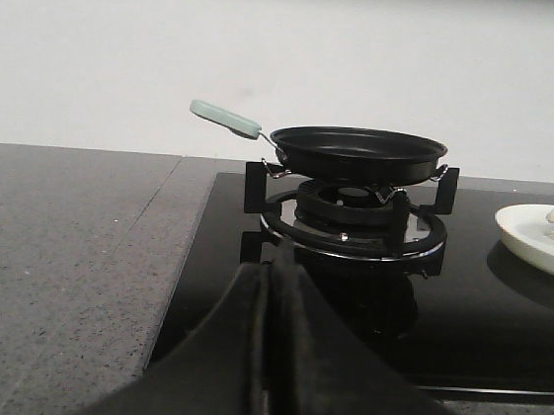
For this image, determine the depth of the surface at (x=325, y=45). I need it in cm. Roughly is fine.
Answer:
68 cm or so.
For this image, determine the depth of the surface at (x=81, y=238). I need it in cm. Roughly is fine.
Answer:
41 cm or so.
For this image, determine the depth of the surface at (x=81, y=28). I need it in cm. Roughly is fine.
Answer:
66 cm or so.
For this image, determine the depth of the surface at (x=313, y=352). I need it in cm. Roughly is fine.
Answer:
8 cm or so.
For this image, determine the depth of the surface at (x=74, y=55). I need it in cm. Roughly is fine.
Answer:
67 cm or so.
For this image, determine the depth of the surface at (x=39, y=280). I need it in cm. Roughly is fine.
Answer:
34 cm or so.
